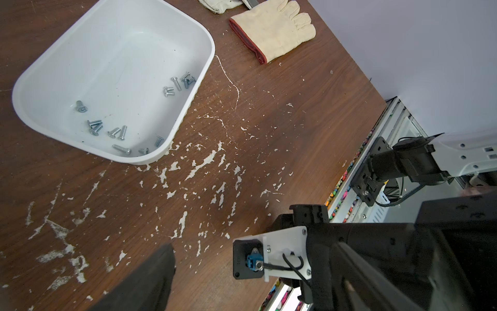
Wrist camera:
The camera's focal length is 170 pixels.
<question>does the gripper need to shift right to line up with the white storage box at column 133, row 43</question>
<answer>Nope</answer>
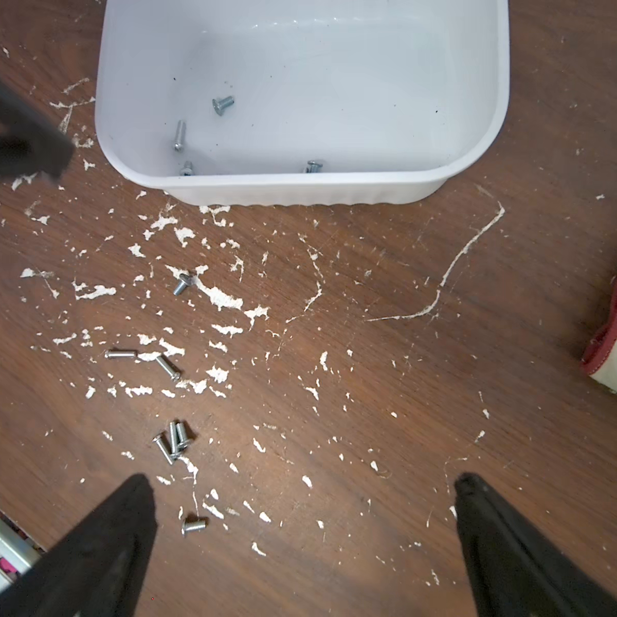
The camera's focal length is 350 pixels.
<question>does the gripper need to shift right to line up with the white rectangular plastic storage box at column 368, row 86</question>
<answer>Yep</answer>
